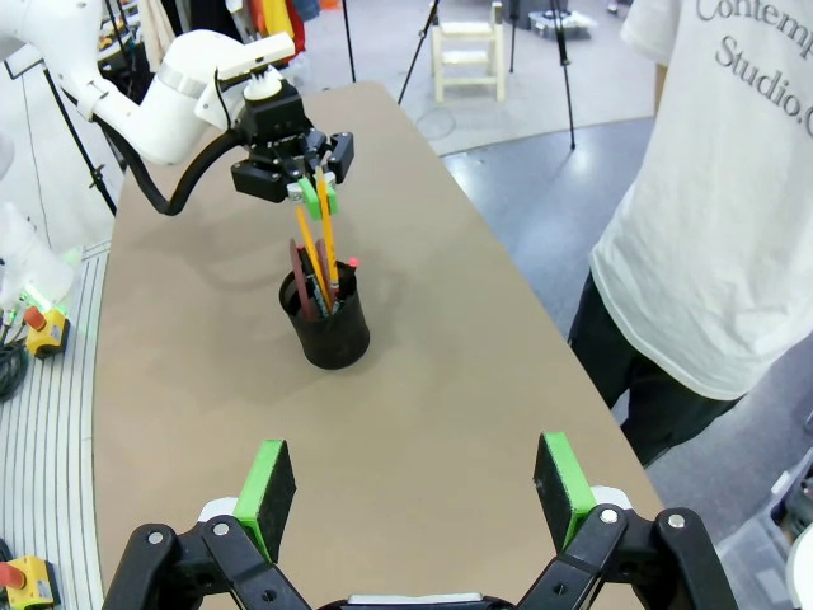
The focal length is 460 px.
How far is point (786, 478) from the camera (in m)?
1.040
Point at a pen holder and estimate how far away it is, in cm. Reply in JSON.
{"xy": [334, 342], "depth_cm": 48.4}
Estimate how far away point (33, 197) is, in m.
1.314
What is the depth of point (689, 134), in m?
0.411
